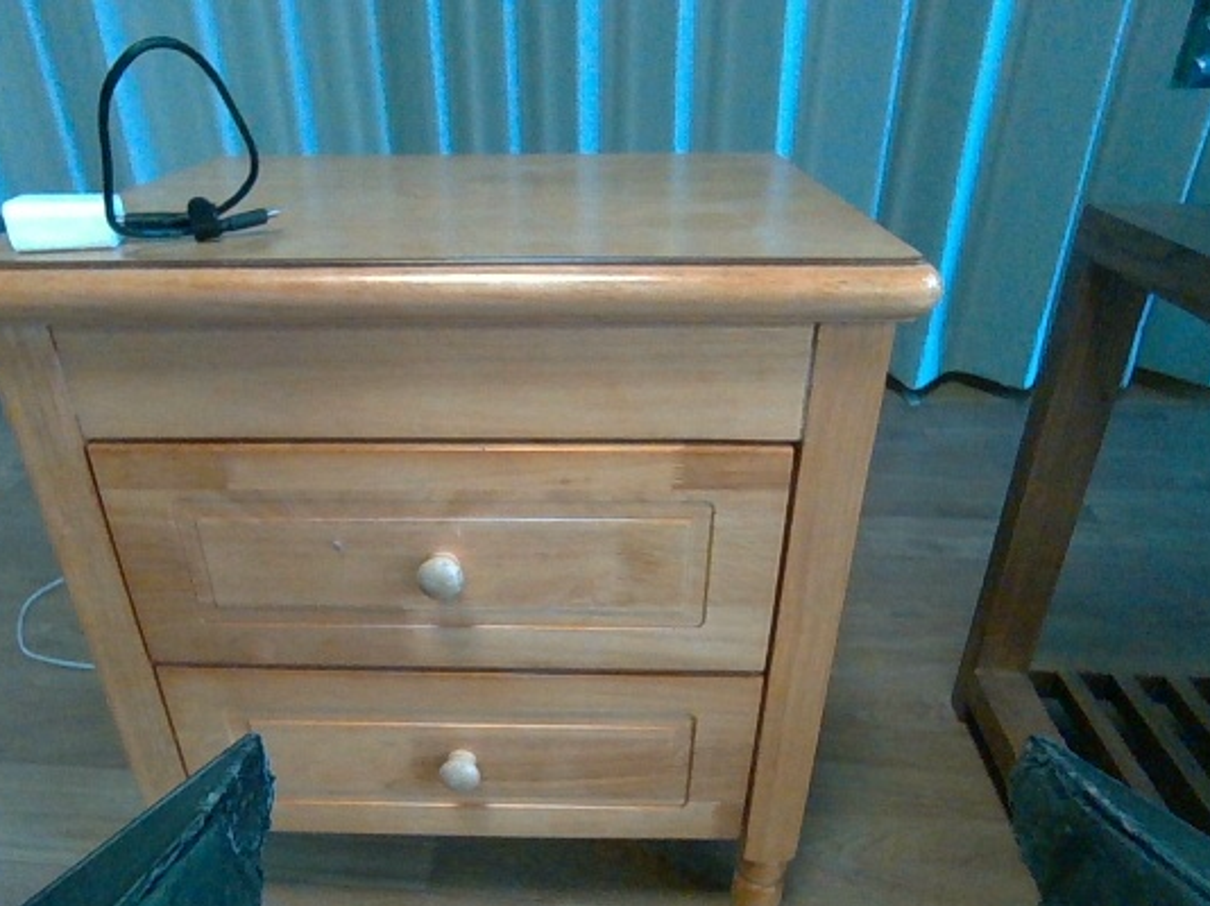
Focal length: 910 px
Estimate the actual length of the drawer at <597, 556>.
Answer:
around 36.7 centimeters
